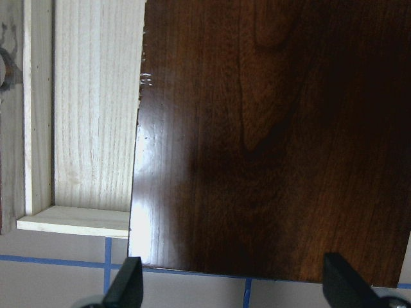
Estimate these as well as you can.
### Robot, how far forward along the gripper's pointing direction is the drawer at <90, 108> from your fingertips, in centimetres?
around 19.2 cm

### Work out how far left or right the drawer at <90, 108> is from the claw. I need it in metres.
left by 0.148 m

